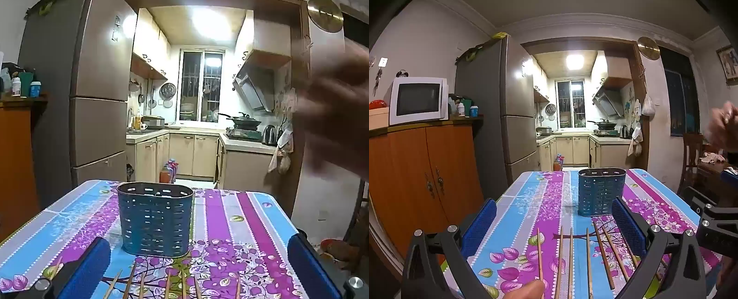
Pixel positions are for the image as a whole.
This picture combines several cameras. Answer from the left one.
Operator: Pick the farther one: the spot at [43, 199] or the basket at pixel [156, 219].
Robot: The spot at [43, 199] is farther.
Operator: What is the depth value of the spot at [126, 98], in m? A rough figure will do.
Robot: About 1.46 meters from the camera.
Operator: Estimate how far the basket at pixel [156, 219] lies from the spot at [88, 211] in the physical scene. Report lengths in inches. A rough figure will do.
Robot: The distance is about 13 inches.
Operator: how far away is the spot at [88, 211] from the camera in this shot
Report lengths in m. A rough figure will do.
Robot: Around 0.59 meters.
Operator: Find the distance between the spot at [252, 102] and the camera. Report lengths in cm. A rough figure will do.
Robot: Roughly 278 centimeters.
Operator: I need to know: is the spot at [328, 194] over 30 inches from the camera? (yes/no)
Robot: yes
